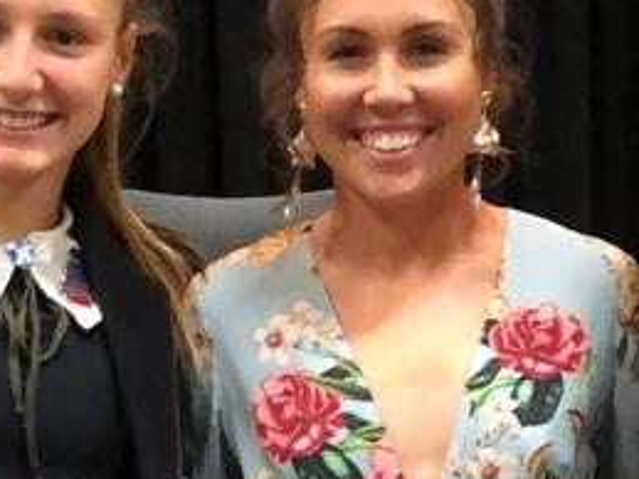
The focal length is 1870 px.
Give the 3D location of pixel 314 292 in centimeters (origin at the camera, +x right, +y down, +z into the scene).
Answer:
(-1, 6, 196)

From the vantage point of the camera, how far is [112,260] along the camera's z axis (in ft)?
6.32

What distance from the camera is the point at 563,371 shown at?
1890 millimetres

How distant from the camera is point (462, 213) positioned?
201cm

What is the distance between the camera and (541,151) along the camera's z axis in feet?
15.2

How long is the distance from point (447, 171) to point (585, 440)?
0.31 meters

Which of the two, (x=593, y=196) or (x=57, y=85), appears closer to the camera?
(x=57, y=85)

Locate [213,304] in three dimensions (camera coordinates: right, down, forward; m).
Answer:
(-0.11, 0.07, 1.98)

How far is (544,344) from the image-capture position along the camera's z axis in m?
1.90

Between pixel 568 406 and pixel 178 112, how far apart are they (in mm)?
2911

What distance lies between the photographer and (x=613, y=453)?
6.25 ft

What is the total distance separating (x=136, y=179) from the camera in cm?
476

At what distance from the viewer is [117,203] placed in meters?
1.99

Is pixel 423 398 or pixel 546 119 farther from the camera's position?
pixel 546 119

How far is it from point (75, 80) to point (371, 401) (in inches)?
17.0

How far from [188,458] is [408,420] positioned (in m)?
0.23

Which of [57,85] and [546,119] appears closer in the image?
[57,85]

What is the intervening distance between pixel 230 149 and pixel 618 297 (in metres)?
2.77

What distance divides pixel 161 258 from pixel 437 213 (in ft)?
0.97

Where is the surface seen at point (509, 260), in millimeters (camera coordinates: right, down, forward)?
(200, 22, 1966)

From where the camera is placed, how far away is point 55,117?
1832mm
